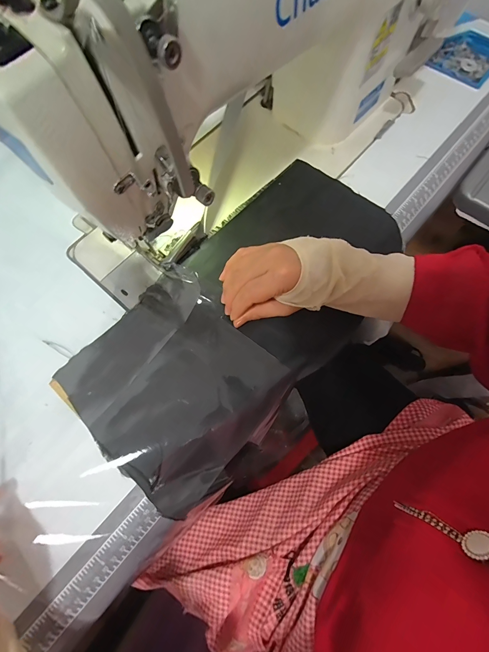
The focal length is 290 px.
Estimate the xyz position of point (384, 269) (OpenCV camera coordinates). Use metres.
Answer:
(0.140, -0.057, 0.292)

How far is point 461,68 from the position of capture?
427mm

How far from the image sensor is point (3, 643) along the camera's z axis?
0.202 m

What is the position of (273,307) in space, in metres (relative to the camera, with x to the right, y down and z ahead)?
(0.030, -0.019, 0.298)

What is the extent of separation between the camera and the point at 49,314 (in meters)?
0.320

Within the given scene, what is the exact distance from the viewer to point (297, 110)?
0.383 meters

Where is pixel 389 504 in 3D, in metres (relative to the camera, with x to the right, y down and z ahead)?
(0.120, 0.148, 0.241)

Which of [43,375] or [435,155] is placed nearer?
[43,375]

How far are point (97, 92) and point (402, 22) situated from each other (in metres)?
0.373

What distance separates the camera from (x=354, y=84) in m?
0.332

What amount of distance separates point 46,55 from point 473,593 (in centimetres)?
34.5

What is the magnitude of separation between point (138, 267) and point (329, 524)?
1.254ft

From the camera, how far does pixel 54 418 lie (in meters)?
0.289

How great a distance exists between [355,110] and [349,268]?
0.758 feet

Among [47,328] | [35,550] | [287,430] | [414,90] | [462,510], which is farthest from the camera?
[287,430]

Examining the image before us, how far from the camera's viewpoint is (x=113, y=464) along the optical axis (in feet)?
0.898

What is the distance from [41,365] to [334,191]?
15.61 inches

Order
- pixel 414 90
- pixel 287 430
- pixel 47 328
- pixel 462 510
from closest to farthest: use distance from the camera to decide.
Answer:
pixel 462 510, pixel 47 328, pixel 414 90, pixel 287 430

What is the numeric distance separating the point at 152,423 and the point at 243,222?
0.250 m

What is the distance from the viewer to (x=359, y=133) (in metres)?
0.405

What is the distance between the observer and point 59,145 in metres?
0.152

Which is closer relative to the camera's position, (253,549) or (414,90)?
(253,549)

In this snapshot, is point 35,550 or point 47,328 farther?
point 47,328
